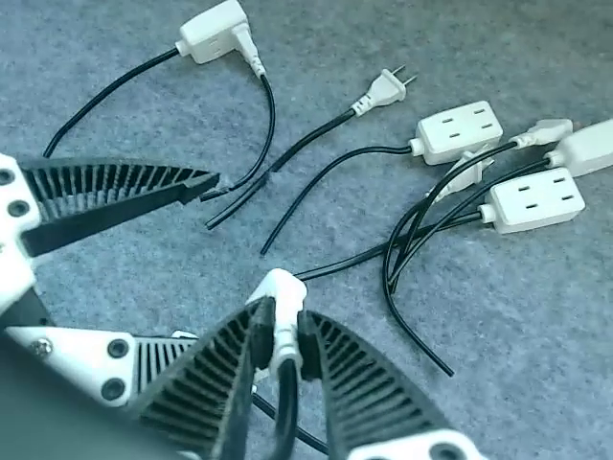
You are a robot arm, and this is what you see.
1. Tell me the distance between the camera and the loose two-prong plug at column 383, row 91.
around 30.0 cm
2. As seen in the photo, which lies farther from the camera: pixel column 19, row 241 or pixel column 546, row 139?
pixel column 546, row 139
3. Pixel column 54, row 32 further away than pixel column 363, row 320?
yes
4. How far into the scene is the white outlet socket at column 460, row 132, counting from the camera?
around 27.5 cm
5. pixel column 339, row 336 or pixel column 517, row 45 nearer to camera
pixel column 339, row 336
6. What's the depth to pixel column 408, row 205?
around 28.3 cm
